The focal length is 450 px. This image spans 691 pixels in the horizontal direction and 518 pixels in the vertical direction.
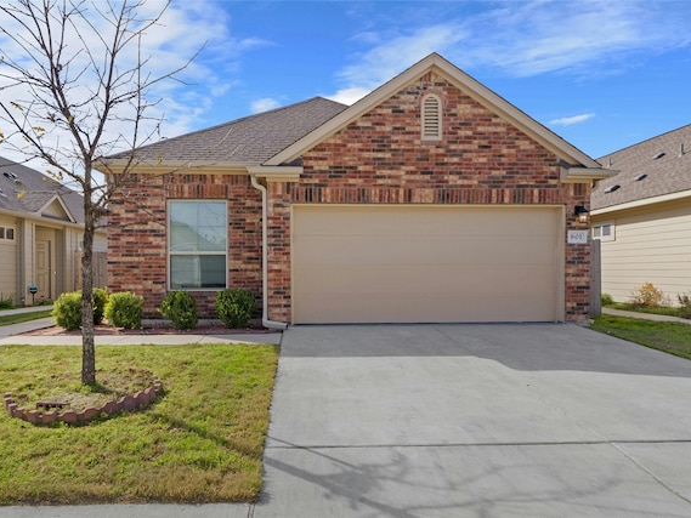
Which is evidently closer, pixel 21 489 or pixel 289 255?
pixel 21 489

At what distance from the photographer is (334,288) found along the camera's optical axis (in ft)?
29.1

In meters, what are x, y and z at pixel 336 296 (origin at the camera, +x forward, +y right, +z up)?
(8.89, -0.17, -0.74)

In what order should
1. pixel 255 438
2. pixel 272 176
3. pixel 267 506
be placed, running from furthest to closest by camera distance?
pixel 272 176, pixel 255 438, pixel 267 506

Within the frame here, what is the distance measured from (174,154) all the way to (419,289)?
18.8 feet

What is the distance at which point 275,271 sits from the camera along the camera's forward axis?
8.48 meters

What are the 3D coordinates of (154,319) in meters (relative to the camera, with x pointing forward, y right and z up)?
(9.06, -3.83, -1.22)

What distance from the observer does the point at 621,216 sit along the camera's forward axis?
13965 mm

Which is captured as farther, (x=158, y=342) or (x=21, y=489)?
(x=158, y=342)

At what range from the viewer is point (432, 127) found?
8730 millimetres

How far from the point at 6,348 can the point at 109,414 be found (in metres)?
3.99

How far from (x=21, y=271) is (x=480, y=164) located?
46.9ft

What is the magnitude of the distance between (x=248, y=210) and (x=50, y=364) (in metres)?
4.56

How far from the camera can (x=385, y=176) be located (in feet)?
28.5

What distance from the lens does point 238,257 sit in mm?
9157

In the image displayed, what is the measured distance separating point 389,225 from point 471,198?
5.47 feet

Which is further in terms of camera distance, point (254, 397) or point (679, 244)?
point (679, 244)

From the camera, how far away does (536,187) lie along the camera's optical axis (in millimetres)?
8838

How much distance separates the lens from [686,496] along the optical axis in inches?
114

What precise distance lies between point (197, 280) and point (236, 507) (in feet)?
23.0

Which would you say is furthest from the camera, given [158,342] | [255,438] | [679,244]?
[679,244]

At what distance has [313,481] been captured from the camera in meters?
3.05

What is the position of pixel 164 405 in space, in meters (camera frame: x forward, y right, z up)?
(4.19, -1.68, -1.36)
